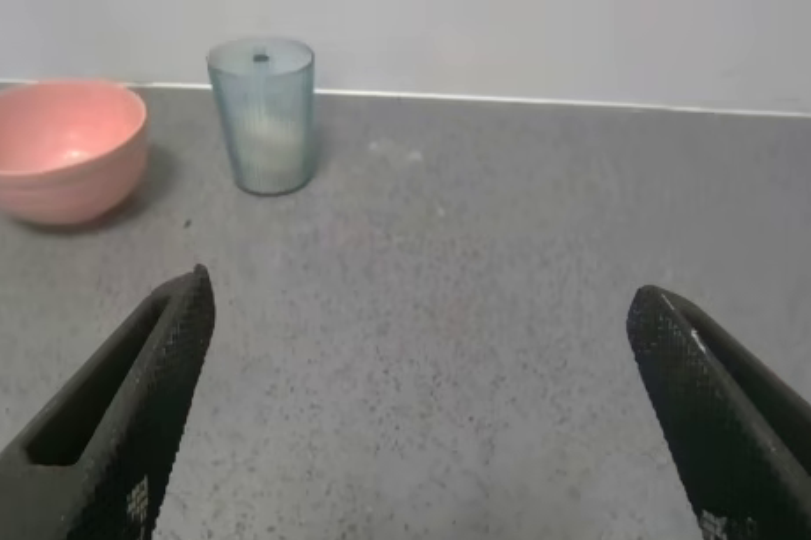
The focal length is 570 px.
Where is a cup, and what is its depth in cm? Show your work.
Location: (263, 115)
Edge pixels: (259, 40), (265, 196)
Span in the image = √((265 - 259)² + (196 - 40)²) = 156 px
Actual span ≈ 12.9 cm
Distance = focal length × actual span / span in the image = 570 × 12.9 / 156 = 47.1 cm
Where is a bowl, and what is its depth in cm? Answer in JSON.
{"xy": [44, 150], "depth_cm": 48.5}
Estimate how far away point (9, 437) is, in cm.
32.4
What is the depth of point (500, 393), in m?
0.36
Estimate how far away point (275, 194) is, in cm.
50.2
